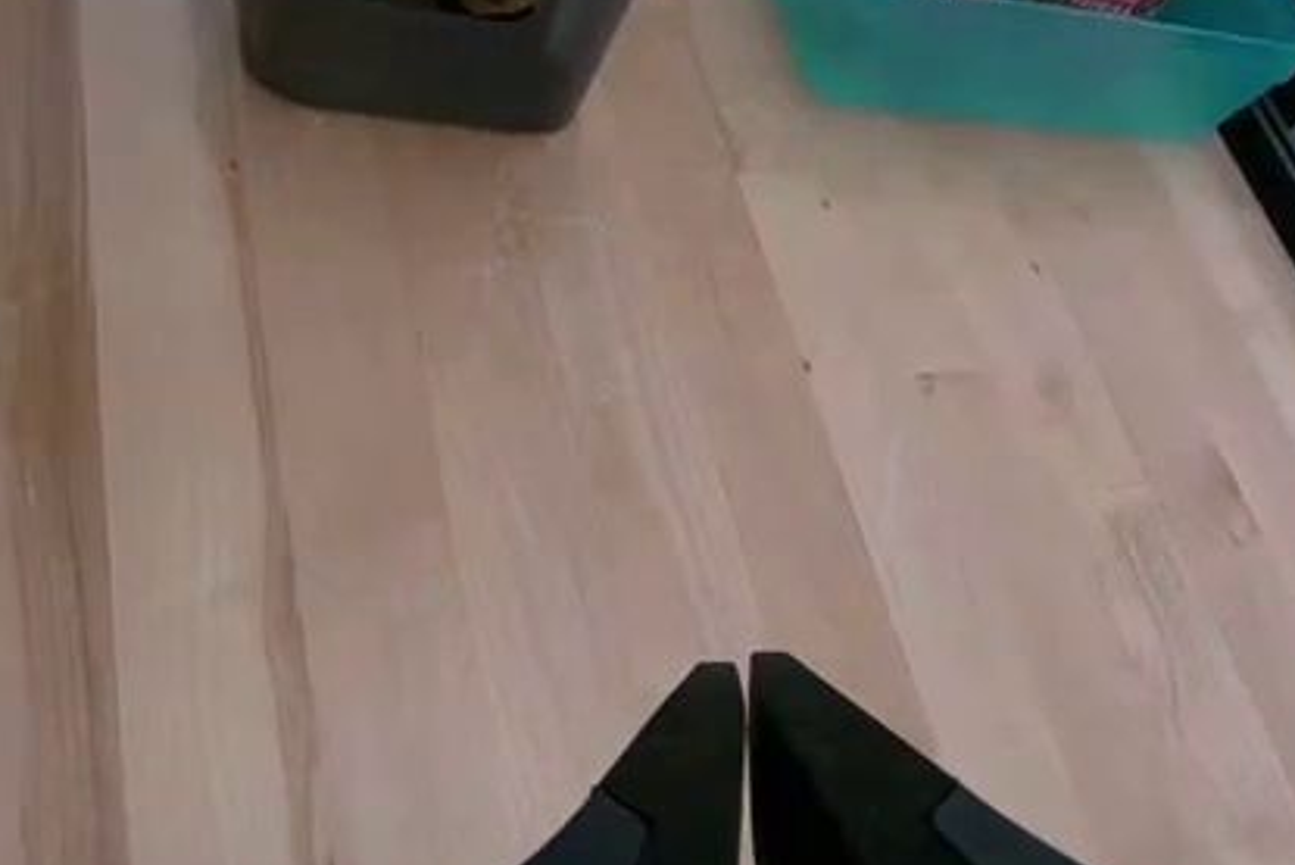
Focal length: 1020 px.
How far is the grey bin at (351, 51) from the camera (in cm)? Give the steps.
Actual span: about 12.4 cm
Edges: (241, 43), (606, 43)
Span in the image = 606 - 241 = 365 px
Depth = focal length * actual span / span in the image = 1020 * 12.4 / 365 = 34.7 cm
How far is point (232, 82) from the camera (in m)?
0.352
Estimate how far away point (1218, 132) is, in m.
0.534
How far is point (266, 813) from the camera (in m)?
0.261
